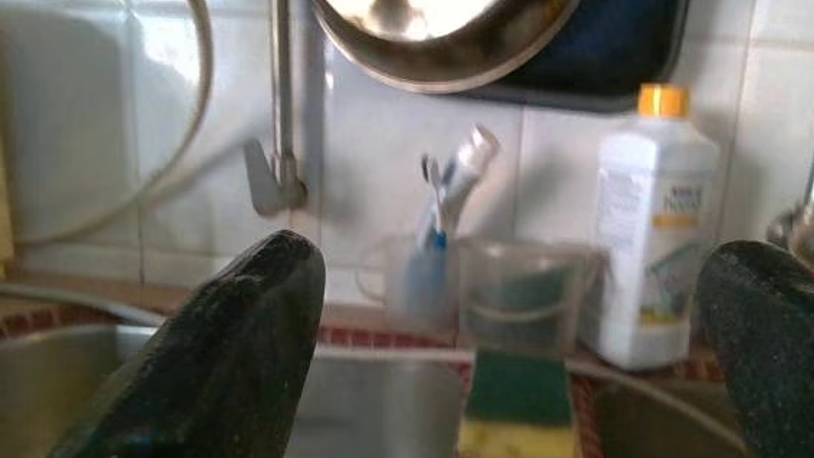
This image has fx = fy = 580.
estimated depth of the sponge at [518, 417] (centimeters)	35.2
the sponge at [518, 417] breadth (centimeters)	6.6
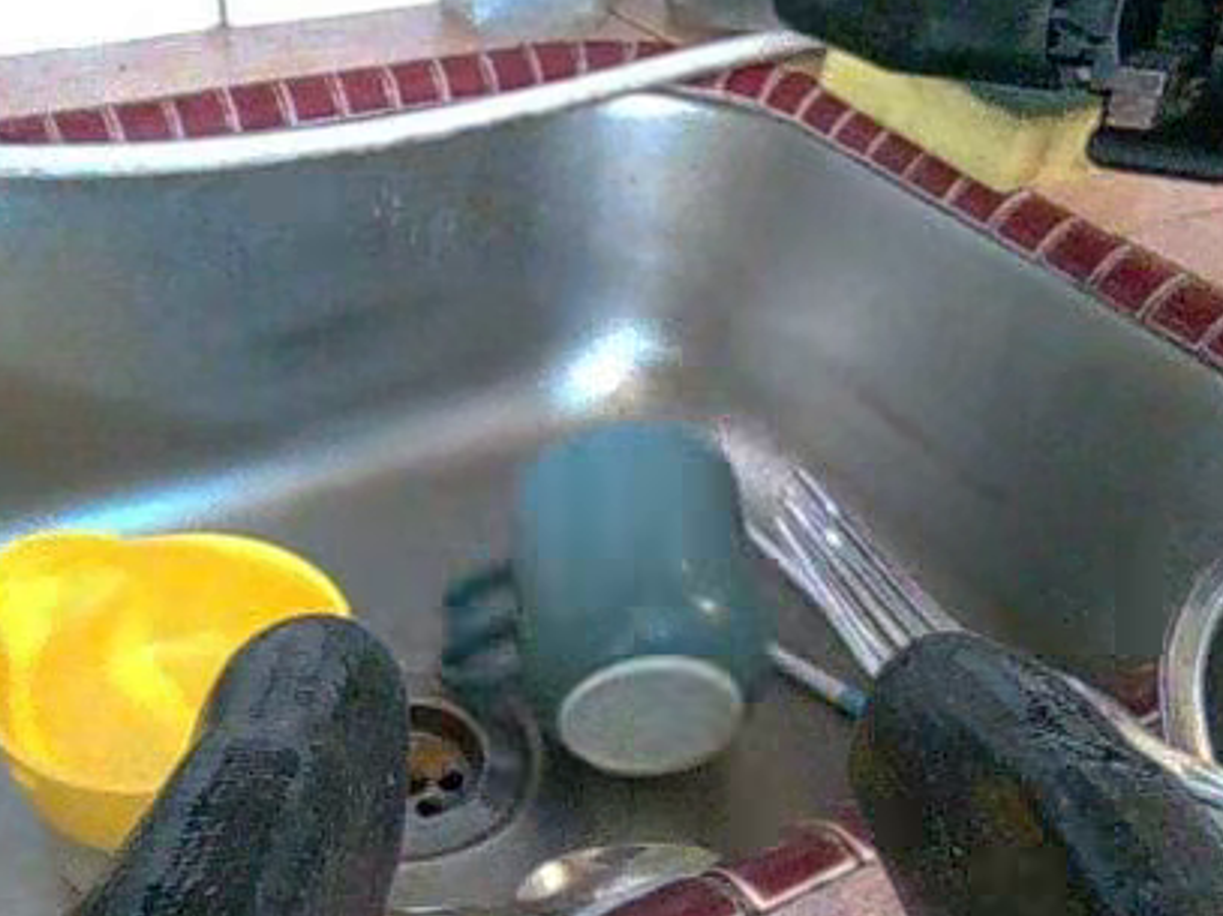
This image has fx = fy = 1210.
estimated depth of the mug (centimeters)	36.7
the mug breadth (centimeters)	9.5
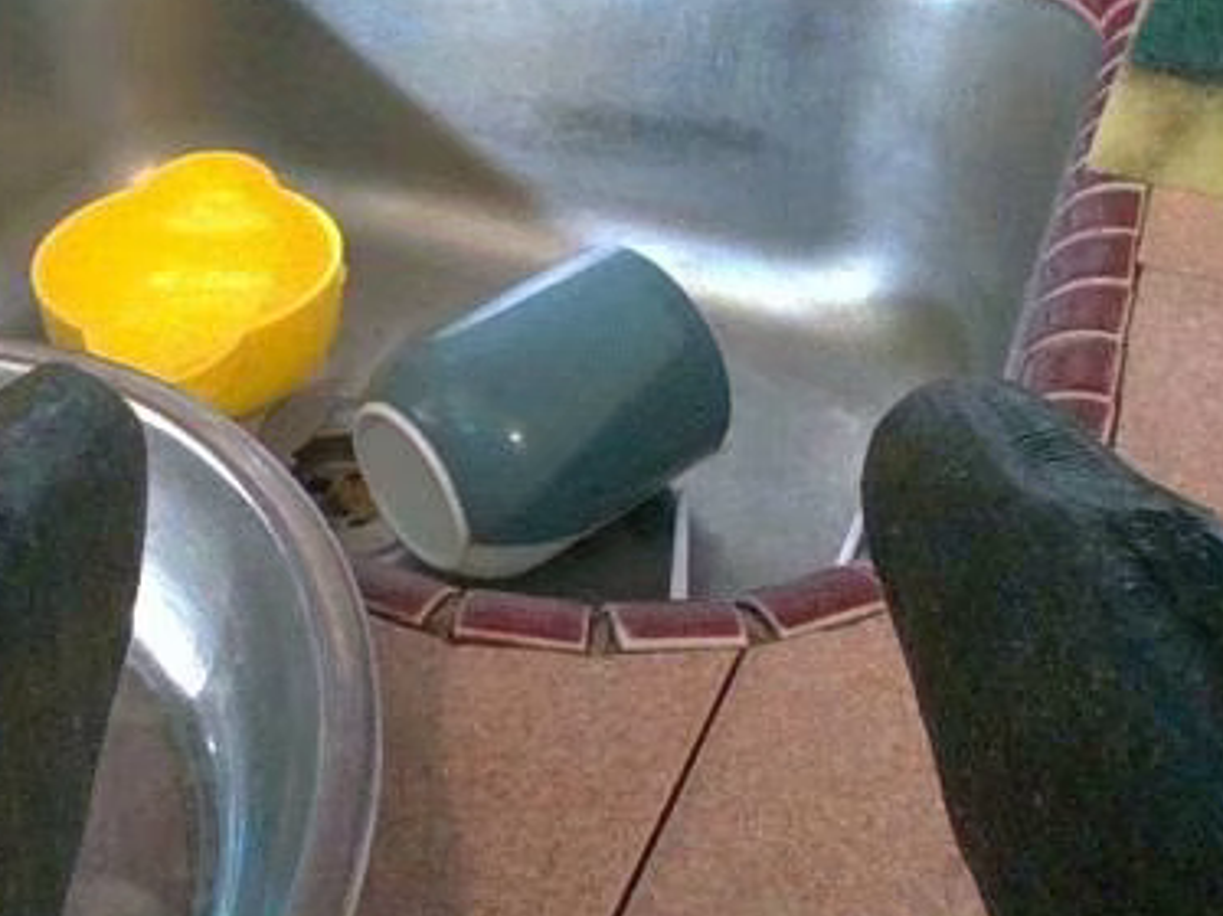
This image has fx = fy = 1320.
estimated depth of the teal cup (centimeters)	37.9
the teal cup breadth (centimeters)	7.5
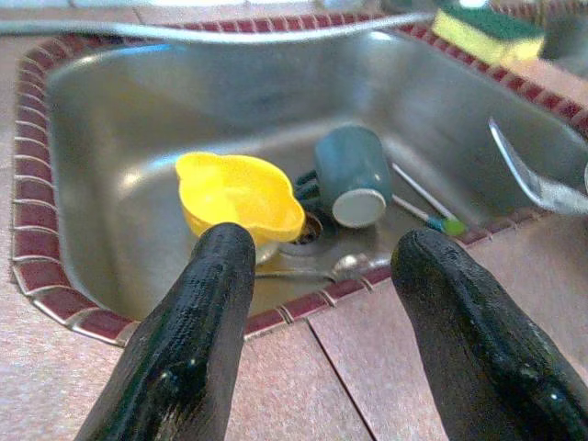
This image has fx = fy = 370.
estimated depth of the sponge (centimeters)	36.9
